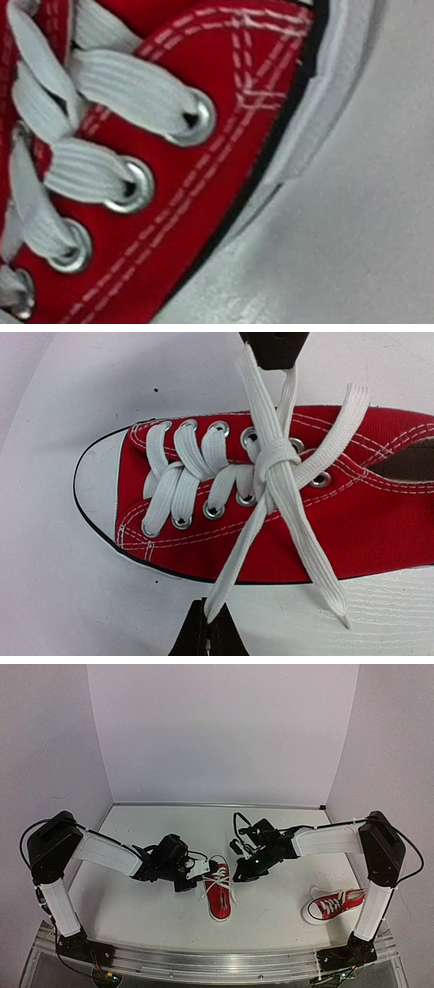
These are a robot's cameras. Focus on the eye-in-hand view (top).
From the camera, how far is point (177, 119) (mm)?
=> The depth is 91 millimeters.
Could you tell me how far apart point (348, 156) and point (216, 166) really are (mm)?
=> Straight line: 45 millimeters.
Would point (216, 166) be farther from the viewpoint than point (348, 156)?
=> No.
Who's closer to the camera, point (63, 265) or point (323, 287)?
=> Point (63, 265).
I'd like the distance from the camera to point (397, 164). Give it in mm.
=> Somewhere near 127 millimeters.
